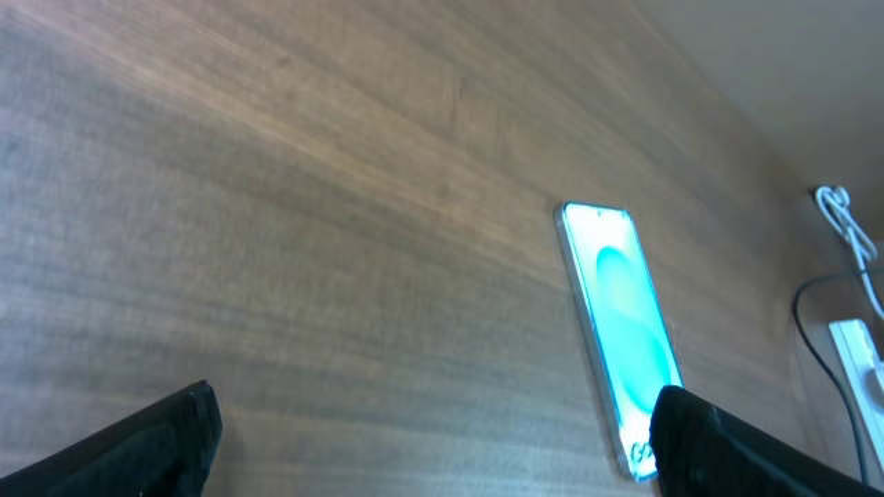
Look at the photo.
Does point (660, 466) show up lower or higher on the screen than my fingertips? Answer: lower
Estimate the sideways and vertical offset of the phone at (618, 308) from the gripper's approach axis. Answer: 98 mm right and 66 mm down
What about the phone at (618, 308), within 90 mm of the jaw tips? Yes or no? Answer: no
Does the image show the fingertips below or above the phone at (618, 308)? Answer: below
